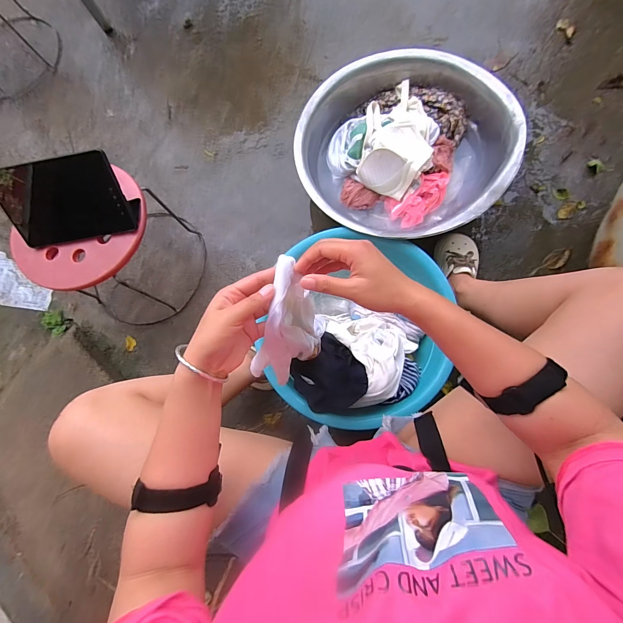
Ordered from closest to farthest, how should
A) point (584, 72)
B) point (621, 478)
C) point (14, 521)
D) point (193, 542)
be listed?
point (621, 478) < point (193, 542) < point (14, 521) < point (584, 72)

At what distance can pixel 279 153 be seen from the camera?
98.4 centimetres

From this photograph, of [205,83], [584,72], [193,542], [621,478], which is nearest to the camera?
[621,478]

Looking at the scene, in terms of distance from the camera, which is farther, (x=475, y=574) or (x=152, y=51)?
(x=152, y=51)

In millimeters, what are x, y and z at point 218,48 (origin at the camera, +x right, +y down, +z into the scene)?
(-307, -866, 1057)

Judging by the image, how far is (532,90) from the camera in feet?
2.921

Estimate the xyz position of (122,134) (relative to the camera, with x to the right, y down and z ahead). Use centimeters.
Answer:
(-62.6, -58.5, 106.2)

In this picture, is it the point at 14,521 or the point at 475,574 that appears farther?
the point at 14,521

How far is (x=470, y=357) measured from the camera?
328 mm

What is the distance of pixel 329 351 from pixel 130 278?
64.8 centimetres

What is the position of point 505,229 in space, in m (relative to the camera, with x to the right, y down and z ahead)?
(0.510, -0.216, 0.843)

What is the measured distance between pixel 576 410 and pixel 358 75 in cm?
92.6

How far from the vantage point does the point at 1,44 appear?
112.5cm

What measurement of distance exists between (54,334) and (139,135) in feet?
2.245

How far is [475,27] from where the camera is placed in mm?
947

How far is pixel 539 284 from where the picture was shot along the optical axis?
52.6 cm

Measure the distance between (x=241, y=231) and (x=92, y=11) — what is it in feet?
2.931

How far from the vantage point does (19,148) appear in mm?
1089

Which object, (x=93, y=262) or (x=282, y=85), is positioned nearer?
(x=93, y=262)

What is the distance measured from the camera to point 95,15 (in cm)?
105.0

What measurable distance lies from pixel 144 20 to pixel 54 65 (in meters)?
0.347

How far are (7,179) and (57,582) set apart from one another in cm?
127.4

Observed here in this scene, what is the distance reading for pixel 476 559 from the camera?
0.680ft
